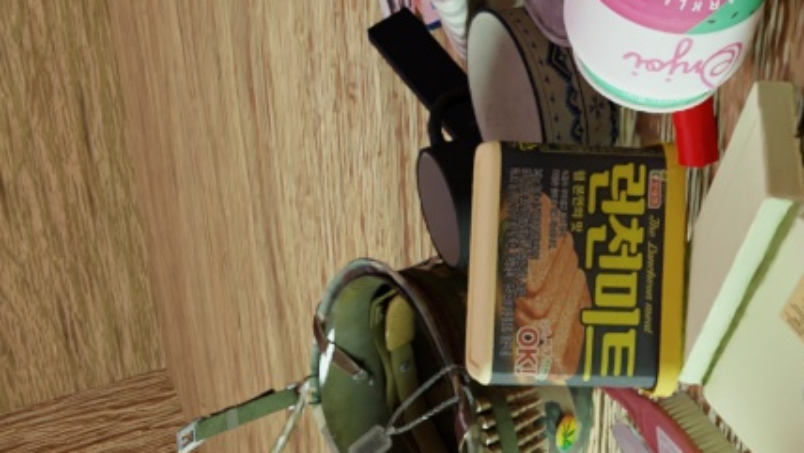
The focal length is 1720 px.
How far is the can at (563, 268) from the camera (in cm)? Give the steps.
Opposite edges: (576, 146), (576, 386)
Real span ≈ 12.5 cm
Apparent span = 386 - 146 = 240 px
Distance from the camera = focal length * real span / apparent span = 1720 * 12.5 / 240 = 89.6 cm
